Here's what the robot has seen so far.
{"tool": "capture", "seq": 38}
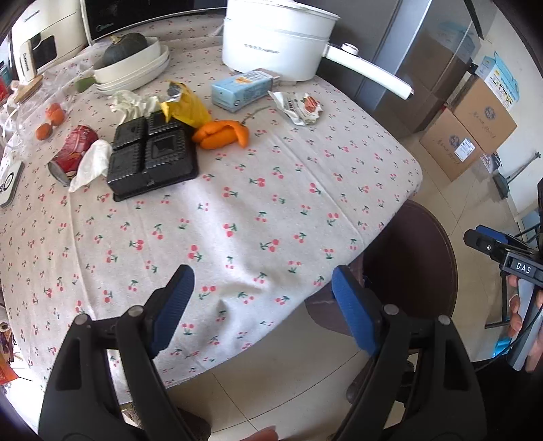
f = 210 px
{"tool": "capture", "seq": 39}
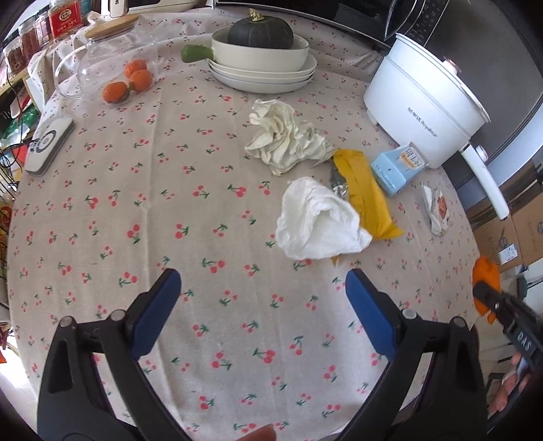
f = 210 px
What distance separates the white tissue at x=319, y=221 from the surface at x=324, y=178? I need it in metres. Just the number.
0.067
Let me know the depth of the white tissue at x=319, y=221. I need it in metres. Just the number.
0.170
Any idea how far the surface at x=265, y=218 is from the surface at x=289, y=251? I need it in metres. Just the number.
0.042
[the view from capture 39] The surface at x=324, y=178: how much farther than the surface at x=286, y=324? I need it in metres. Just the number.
0.063
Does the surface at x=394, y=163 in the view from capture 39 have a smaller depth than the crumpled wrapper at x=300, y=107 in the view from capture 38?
yep
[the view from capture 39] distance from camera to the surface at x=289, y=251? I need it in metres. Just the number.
0.164
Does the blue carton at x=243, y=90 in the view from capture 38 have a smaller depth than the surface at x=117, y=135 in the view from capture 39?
nope
